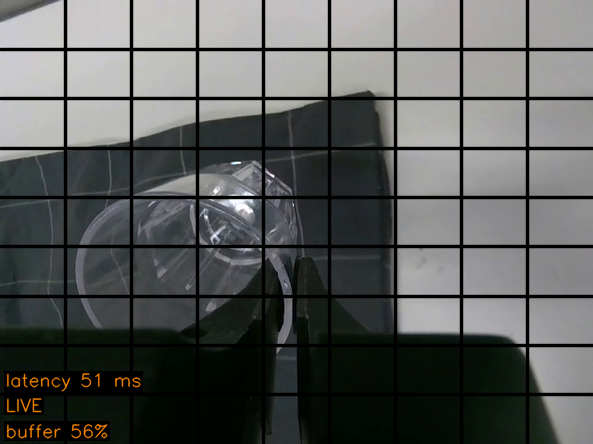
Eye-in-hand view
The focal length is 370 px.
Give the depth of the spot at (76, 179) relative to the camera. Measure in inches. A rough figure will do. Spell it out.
fifteen inches
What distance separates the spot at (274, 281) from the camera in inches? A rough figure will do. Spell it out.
five inches
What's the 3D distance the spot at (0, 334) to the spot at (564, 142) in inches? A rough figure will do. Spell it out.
twelve inches
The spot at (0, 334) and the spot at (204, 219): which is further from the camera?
the spot at (204, 219)
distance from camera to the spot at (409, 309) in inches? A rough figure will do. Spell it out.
eleven inches
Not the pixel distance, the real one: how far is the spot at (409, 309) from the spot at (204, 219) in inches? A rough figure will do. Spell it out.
seven inches
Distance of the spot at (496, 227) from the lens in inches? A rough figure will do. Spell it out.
ten inches
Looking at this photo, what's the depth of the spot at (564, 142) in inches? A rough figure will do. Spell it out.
ten inches
